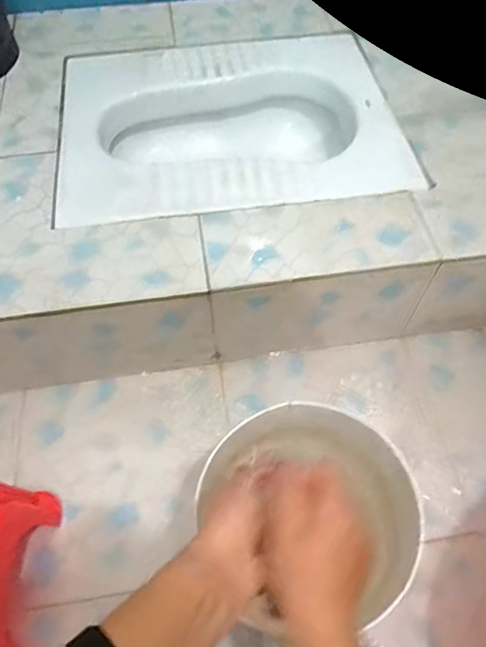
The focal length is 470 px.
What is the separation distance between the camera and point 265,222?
0.637 m

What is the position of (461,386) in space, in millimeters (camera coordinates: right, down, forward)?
(338, 97, 726)

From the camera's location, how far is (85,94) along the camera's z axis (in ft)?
2.539

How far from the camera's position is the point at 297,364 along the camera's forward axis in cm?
71.9

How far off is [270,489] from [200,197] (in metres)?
0.437

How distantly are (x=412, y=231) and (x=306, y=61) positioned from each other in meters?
0.419

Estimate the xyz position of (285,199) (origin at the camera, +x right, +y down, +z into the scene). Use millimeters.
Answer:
(60, -174, 658)

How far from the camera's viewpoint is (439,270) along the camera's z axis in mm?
615

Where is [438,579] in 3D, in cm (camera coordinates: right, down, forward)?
(24.0, 31.3, 57.5)

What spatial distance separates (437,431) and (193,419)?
1.178 ft

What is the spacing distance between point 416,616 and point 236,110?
812 millimetres

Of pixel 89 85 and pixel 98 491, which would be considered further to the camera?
pixel 89 85

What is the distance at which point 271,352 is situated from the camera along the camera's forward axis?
72.7 centimetres

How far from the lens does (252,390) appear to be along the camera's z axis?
0.705m

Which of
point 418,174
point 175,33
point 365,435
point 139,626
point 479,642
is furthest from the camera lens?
point 175,33

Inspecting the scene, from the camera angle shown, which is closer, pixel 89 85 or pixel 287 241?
pixel 287 241

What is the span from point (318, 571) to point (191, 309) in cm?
37.5

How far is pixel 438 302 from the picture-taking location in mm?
683

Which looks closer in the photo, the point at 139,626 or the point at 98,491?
the point at 139,626

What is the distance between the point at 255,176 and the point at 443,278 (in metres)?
0.299

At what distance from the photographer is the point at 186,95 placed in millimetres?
799

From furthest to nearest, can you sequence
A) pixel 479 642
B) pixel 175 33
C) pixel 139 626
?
pixel 175 33 → pixel 479 642 → pixel 139 626

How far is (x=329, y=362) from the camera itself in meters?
0.727
